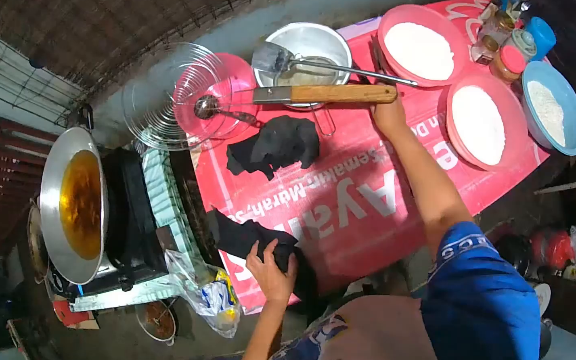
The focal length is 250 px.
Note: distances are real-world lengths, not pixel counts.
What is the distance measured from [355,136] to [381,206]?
17.1 centimetres

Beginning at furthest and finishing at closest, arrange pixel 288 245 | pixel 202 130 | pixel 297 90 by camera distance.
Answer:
1. pixel 202 130
2. pixel 288 245
3. pixel 297 90

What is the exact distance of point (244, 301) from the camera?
53.5 centimetres

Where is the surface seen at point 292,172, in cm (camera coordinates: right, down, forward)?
(1.0, -1.6, 57.1)

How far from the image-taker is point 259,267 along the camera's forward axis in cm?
49.8

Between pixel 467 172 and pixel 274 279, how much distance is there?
50.4cm

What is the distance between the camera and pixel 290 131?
1.815ft

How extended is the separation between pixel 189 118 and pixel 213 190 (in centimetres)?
21.8

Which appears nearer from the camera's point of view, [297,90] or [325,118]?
[297,90]

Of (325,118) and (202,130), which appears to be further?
(202,130)

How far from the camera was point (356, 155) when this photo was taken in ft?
1.795

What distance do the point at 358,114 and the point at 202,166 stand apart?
409 mm

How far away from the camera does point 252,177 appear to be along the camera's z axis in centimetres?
58.7

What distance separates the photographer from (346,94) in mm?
442

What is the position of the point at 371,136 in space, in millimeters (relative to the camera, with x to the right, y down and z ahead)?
(193, -99, 548)

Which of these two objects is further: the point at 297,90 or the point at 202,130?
the point at 202,130

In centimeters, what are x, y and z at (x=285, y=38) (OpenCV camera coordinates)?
(-1.0, -36.2, 56.8)

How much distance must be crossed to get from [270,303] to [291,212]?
0.209 meters

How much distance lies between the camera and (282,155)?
22.04 inches

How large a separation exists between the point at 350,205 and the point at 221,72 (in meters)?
0.423

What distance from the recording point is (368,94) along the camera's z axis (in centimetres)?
43.2

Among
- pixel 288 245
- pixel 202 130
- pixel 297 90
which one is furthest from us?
pixel 202 130

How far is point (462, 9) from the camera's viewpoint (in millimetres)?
520
